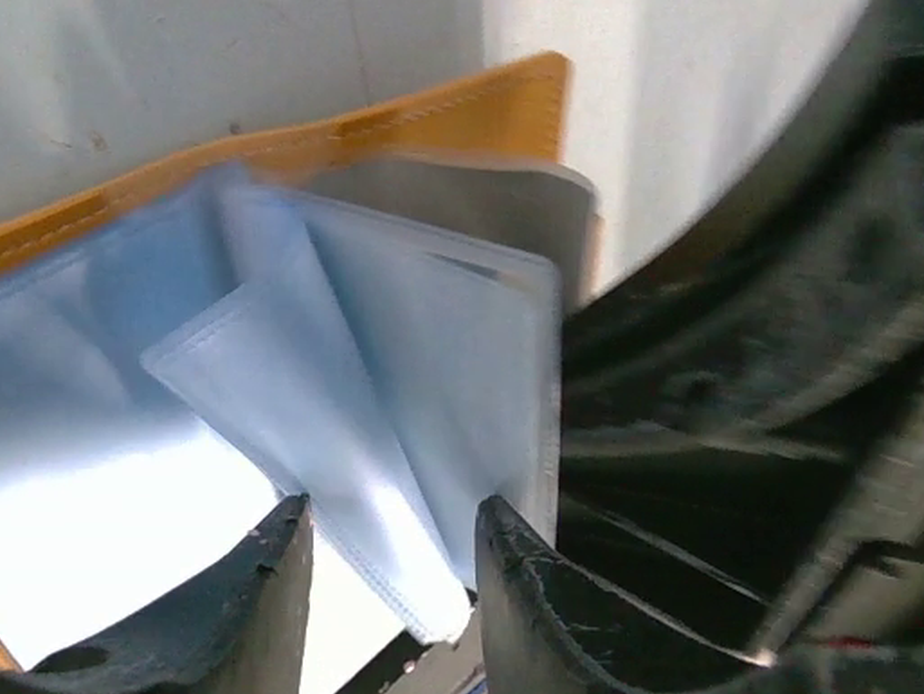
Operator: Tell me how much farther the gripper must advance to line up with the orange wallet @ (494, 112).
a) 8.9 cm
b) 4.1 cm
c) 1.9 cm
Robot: a
